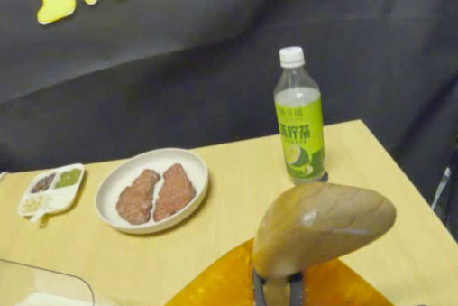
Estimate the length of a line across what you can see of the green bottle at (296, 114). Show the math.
True size ≈ 5.6 cm
Edges: (277, 117), (321, 112)
Size in pixels = √((321 − 277)² + (117 − 112)²) = 44 px
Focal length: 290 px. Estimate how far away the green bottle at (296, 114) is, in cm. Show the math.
Depth = focal length × true size ÷ size in pixels = 290 × 5.6 ÷ 44 = 36.9 cm
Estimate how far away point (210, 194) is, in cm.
43.3
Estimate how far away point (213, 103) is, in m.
0.679
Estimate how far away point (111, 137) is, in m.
0.674
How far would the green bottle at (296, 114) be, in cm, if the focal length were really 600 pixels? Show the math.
Depth = focal length × true size ÷ size in pixels = 600 × 5.6 ÷ 44 = 76.4 cm
